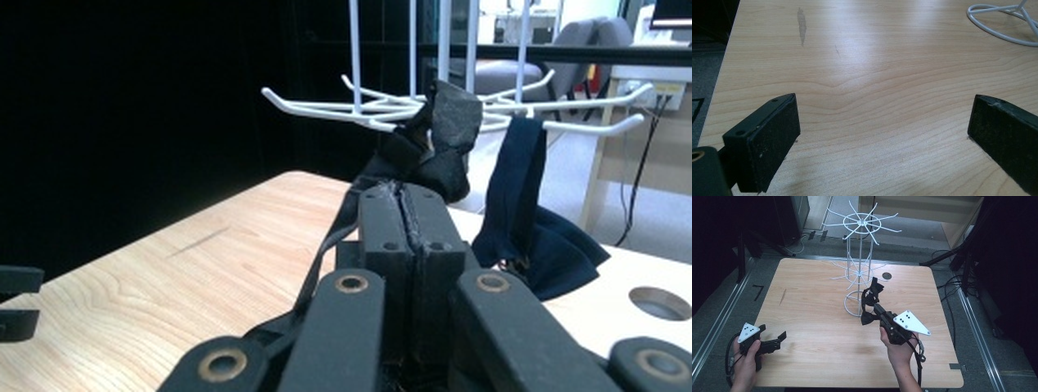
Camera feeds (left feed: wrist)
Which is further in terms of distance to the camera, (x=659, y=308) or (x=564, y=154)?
(x=564, y=154)

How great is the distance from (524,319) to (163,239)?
0.54 meters

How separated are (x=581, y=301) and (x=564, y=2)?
454.5 cm

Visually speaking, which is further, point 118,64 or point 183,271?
point 118,64

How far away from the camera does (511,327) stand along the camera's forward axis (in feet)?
0.20

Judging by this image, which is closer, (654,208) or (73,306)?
(73,306)

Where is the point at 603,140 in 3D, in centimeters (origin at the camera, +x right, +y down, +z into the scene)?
(85.2, -18.2, 129.6)

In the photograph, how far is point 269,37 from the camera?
4.603ft

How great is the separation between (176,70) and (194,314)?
933mm

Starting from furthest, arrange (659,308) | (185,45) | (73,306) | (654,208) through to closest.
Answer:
(654,208) → (185,45) → (73,306) → (659,308)

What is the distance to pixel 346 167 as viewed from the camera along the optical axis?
1553 mm

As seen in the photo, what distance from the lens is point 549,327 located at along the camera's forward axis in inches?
2.34

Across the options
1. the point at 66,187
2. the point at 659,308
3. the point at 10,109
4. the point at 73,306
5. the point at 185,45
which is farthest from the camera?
the point at 185,45

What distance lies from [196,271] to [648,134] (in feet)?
4.42

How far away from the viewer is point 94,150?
1000mm

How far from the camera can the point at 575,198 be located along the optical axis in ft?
6.46

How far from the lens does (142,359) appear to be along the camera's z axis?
0.34 metres

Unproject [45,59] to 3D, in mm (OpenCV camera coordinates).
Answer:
(-630, -288, 879)

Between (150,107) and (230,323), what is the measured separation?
90.1cm

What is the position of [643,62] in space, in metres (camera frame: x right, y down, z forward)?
(0.671, -0.302, 0.881)

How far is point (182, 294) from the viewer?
0.42 meters

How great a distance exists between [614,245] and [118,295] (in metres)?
1.60

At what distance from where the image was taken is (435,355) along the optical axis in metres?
0.08
